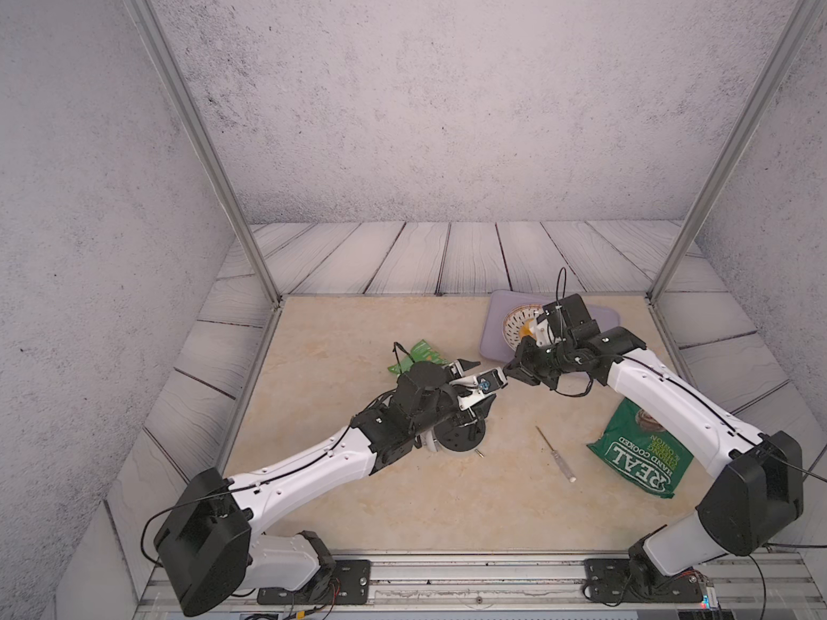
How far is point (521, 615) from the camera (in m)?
0.714
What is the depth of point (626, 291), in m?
1.265
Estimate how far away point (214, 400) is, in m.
0.942
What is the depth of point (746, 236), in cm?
90.2
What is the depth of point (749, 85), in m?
0.830
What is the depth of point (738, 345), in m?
0.929
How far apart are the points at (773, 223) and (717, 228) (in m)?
0.173
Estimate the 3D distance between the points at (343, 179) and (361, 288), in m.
0.365
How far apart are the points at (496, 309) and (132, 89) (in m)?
0.930
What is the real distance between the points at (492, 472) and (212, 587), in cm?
59.1
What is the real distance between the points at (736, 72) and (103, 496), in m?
1.394
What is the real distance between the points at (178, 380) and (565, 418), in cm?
86.2
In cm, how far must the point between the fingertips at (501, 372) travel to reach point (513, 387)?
4.6
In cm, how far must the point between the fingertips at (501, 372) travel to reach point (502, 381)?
17.0
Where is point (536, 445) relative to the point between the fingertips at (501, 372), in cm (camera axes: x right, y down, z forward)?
9.5, 18.0, 10.7
